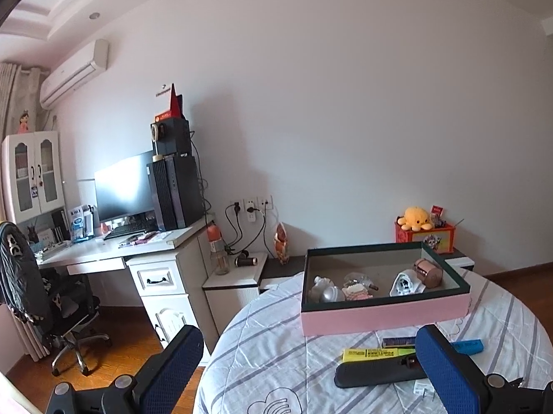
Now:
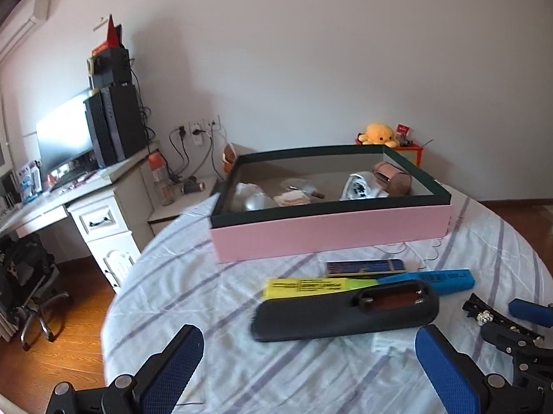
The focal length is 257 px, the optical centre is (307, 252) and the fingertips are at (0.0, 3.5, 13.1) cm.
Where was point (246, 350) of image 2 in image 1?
[332, 393]
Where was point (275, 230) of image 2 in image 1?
[346, 315]
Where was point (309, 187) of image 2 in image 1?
[367, 281]
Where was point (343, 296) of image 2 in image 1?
[396, 359]
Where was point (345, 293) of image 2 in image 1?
[397, 357]
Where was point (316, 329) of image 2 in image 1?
[378, 379]
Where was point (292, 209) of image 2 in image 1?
[359, 302]
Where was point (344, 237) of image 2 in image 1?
[394, 320]
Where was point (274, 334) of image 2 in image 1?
[350, 383]
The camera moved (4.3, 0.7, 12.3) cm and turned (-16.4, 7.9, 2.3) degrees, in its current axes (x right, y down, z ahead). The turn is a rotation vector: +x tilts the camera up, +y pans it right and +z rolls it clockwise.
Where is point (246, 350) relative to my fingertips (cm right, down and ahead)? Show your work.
Match in image 1: (332, 393)
Lens distortion: too large to triangulate
Depth: about 18.9 cm
Right of the camera: about -4.8 cm
Down from the camera: about 7.8 cm
From the fingertips = (right, down, depth) - fingertips = (-4.8, 7.8, 18.9) - (0.0, 3.5, 13.1) = (-4.8, 4.3, 5.8) cm
Between the fingers? no
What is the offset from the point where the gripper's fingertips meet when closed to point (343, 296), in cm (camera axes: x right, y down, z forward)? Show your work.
Match in image 1: (396, 359)
Lens distortion: too large to triangulate
Depth: about 19.5 cm
Right of the camera = (x - centre x) * depth / focal length = (343 - 307) * 19.5 / 257 = 2.7 cm
Down from the camera = (y - centre y) * depth / focal length = (296 - 252) * 19.5 / 257 = 3.3 cm
From the fingertips = (right, down, depth) - fingertips = (2.7, 3.3, 19.5) - (0.0, 3.5, 13.1) = (2.7, -0.2, 6.4) cm
Between the fingers? no
